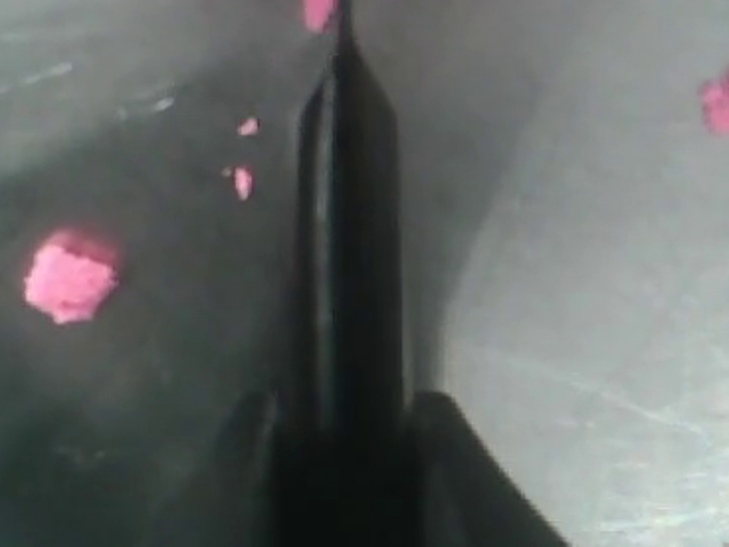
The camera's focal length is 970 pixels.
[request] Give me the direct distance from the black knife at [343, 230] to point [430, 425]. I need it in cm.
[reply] About 2.6 centimetres
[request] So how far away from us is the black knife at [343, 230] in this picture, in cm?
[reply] About 10.4 centimetres
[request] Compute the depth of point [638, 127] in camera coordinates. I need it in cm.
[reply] About 11.6 centimetres
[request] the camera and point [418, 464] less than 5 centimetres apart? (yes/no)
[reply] No
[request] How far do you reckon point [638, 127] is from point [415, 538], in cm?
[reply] About 5.4 centimetres
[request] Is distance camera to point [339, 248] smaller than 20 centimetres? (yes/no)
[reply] Yes
